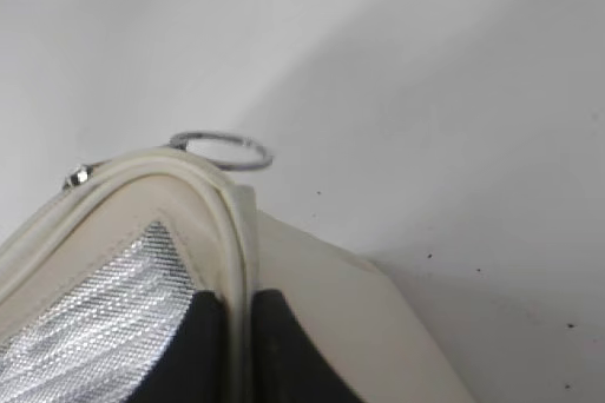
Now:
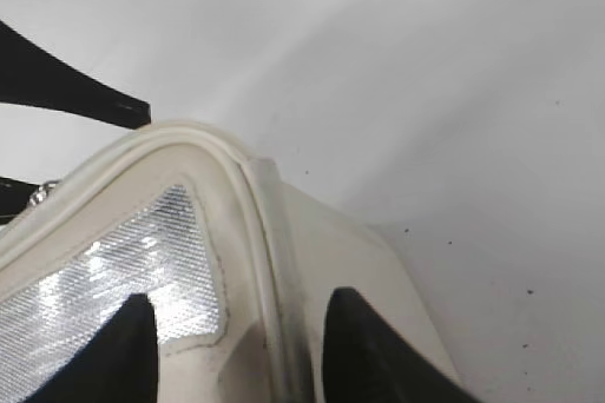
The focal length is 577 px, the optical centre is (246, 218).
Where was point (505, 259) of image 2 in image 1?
[531, 293]
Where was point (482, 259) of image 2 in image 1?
[506, 293]
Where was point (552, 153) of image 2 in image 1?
[578, 176]
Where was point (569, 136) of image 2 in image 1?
[595, 156]
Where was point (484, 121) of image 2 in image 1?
[501, 142]
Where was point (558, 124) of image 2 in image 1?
[583, 143]
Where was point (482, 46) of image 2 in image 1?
[496, 62]
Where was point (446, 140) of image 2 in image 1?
[460, 163]
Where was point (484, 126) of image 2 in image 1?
[501, 148]
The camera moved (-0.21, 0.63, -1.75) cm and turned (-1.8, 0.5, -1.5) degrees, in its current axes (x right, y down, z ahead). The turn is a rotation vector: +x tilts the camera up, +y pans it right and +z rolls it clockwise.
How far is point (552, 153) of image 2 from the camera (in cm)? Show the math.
Same point in image 1: (578, 176)
Lens distortion: small
With the camera's turn undone = (578, 176) rotated by (1.8, -0.5, 1.5) degrees = (573, 167)
Parallax in x = 573 − 552 = 21 px
Pixels from centre = 573 − 246 = 327 px
Depth = (focal length × move right − pixels from centre × move ahead) ÷ parallax = (577 × (-0.21) − 327 × (-1.75)) ÷ 21 = (-121.17 − (-572.25)) ÷ 21 = 451.08 ÷ 21 = 21.5 cm
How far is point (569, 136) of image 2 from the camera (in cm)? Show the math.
Same point in image 1: (595, 156)
Lens distortion: small
With the camera's turn undone = (595, 156) rotated by (1.8, -0.5, 1.5) degrees = (591, 147)
Parallax in x = 591 − 569 = 22 px
Pixels from centre = 591 − 246 = 345 px
Depth = (focal length × move right − pixels from centre × move ahead) ÷ parallax = (577 × (-0.21) − 345 × (-1.75)) ÷ 22 = (-121.17 − (-603.75)) ÷ 22 = 482.58 ÷ 22 = 21.9 cm
